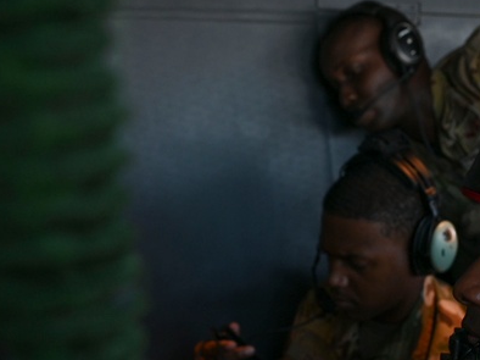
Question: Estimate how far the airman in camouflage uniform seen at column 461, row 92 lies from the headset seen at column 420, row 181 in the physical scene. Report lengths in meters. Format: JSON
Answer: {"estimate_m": 0.4}

